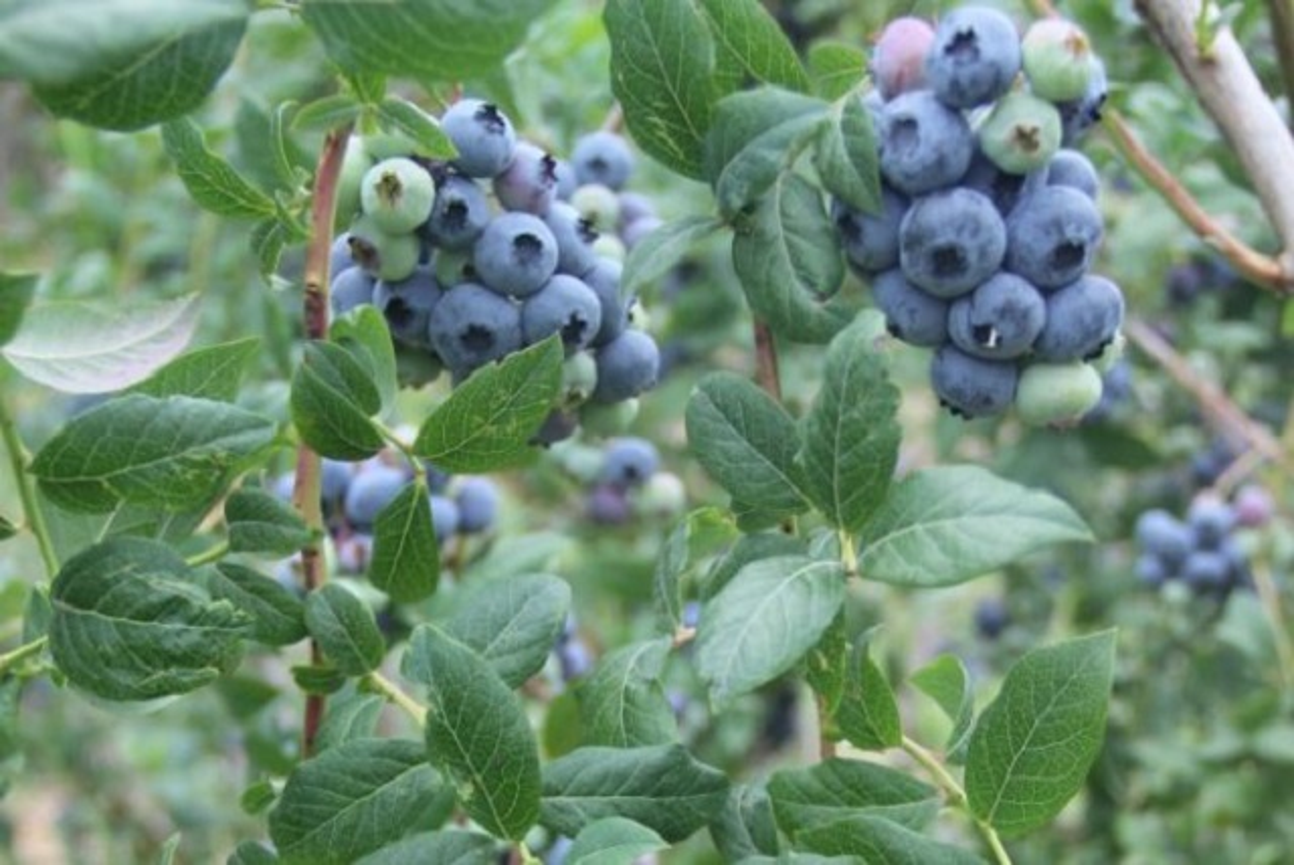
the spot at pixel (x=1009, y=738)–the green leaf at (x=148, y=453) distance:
13 centimeters
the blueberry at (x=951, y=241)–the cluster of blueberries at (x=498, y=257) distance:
7 centimeters
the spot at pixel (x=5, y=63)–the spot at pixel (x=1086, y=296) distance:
18 centimeters
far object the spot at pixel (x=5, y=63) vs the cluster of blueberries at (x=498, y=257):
the cluster of blueberries at (x=498, y=257)
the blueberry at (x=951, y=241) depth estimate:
42 centimeters
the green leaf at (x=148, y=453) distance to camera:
40 centimeters
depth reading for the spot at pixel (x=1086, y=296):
43 centimeters
